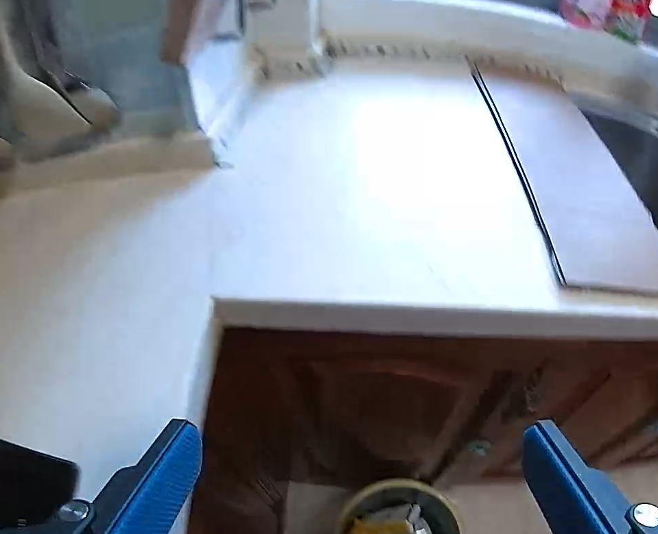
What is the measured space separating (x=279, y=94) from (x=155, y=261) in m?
0.329

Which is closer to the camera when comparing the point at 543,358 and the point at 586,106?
the point at 543,358

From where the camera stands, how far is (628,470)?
2.736 ft

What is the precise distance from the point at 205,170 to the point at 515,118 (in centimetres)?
40.2

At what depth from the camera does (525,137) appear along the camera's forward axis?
1.567 ft

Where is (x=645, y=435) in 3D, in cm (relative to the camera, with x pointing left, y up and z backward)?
(-62.8, -32.0, -61.6)

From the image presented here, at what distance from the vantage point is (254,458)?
545mm

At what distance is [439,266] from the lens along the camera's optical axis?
0.344m

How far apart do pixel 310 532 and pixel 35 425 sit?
0.751 m

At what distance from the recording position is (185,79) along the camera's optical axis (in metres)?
0.383

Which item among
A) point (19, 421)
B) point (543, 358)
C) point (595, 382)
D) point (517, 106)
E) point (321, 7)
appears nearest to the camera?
point (19, 421)

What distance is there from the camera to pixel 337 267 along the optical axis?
34.5cm

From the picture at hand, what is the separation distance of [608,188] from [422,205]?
24.3 cm

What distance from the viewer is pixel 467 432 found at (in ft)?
1.751

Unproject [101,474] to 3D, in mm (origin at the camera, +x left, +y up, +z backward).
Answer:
(157, -135, -232)

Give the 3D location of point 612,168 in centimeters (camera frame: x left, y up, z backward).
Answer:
(-36.0, 13.8, -44.8)

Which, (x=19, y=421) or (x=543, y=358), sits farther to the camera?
(x=543, y=358)

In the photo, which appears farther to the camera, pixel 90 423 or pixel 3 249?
pixel 3 249

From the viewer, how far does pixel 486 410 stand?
47.0 centimetres

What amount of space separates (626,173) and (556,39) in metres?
0.291

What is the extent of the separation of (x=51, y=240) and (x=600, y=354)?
1.986ft

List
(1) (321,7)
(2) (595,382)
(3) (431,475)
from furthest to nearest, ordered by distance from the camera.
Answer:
(3) (431,475) > (1) (321,7) > (2) (595,382)

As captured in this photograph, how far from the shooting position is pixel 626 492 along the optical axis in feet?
2.616
